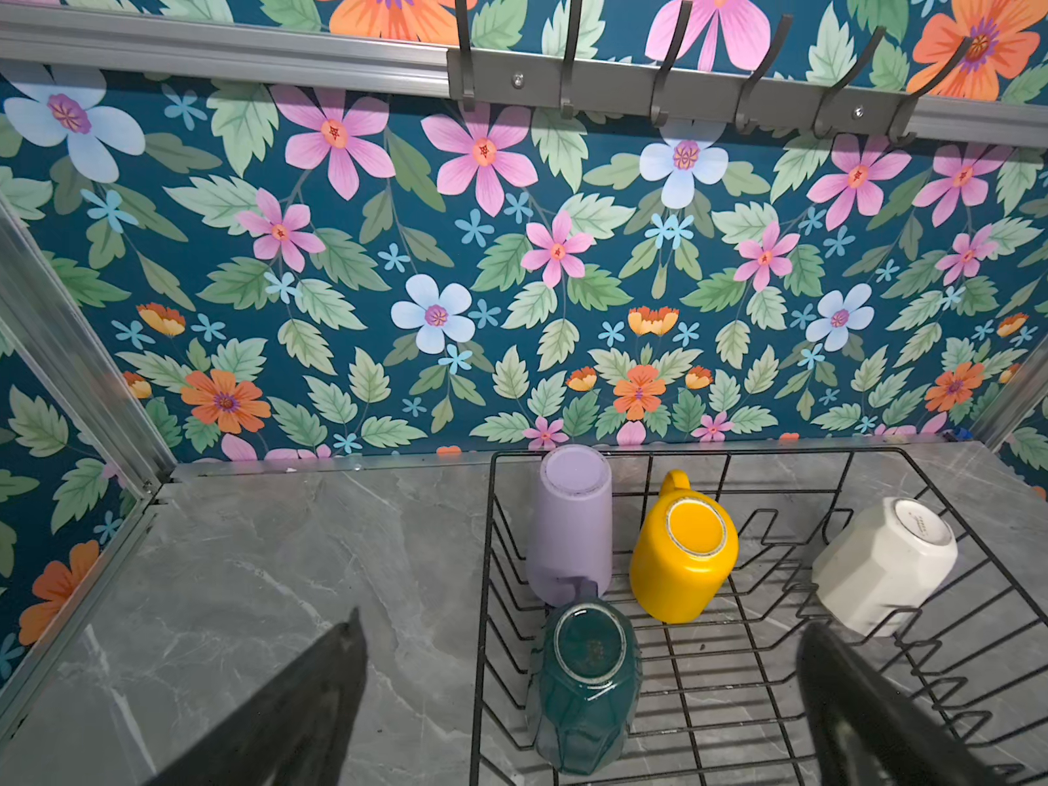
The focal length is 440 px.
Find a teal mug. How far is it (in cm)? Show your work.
Position in the image: (585, 686)
Endpoints: (537, 684), (640, 686)
Size in the image = √((640 - 537)² + (686 - 684)²) = 103 px
True size ≈ 6.5 cm
Distance from the camera = focal length × true size / size in the image = 440 × 6.5 / 103 = 27.8 cm
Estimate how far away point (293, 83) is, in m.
0.330
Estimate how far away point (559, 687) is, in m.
0.267
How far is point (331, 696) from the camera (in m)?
0.079
